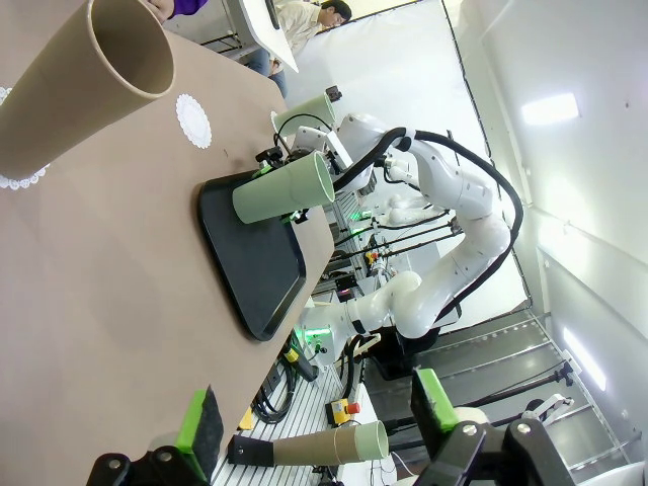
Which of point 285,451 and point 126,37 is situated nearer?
point 126,37

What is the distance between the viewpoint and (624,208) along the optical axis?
200.3 cm

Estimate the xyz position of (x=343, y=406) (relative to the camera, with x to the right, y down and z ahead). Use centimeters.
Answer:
(7.7, 47.2, 104.2)

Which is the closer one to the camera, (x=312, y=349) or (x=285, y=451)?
(x=285, y=451)

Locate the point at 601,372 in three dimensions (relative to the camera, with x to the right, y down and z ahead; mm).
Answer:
(2661, 1143, 2576)

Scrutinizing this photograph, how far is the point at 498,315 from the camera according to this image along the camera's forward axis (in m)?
3.614

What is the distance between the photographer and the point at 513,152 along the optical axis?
3.550 metres

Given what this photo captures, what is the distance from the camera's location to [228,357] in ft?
1.498

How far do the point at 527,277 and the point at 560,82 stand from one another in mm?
2220

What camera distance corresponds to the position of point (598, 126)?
2.033m

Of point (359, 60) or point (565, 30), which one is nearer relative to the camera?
point (565, 30)

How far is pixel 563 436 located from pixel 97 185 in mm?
3526

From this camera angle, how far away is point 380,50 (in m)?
3.060

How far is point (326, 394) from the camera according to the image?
3.584 feet

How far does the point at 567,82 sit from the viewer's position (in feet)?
7.235

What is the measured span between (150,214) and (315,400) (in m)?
0.807

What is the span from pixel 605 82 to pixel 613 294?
5.520ft

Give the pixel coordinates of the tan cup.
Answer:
[81, 87]
